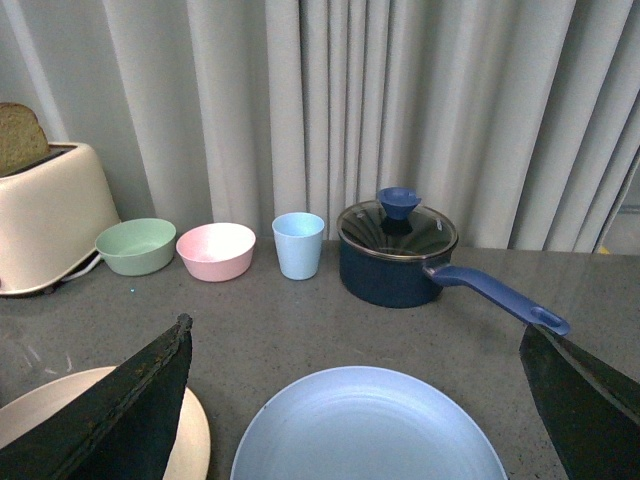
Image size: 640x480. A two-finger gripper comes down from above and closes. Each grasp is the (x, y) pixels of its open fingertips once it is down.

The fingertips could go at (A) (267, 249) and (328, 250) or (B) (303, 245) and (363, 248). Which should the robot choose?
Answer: A

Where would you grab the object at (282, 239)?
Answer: [[269, 251], [328, 249]]

